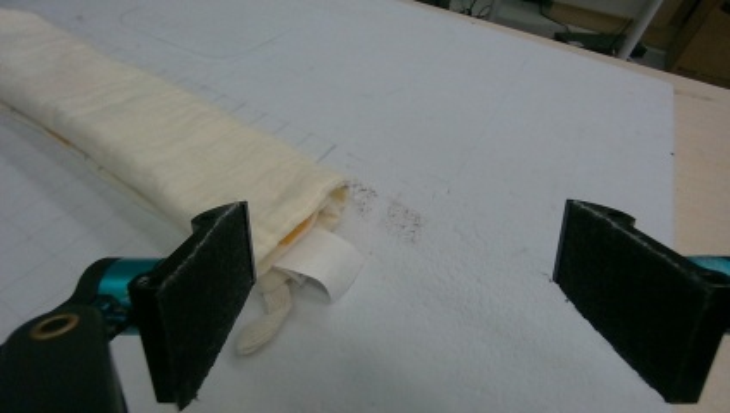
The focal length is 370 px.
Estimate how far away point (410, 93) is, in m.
0.29
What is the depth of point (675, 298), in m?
0.06
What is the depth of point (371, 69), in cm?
31.3
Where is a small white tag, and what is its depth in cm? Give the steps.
Position in the image: (322, 258)
Edge pixels: (295, 244), (353, 280)
Apparent size = √((353 - 295)² + (280 - 244)²) = 68 px
Real size ≈ 3.2 cm
Depth = focal length × real size / apparent size = 370 × 3.2 / 68 = 17.4 cm
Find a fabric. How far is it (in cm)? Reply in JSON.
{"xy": [197, 162], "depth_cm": 19.0}
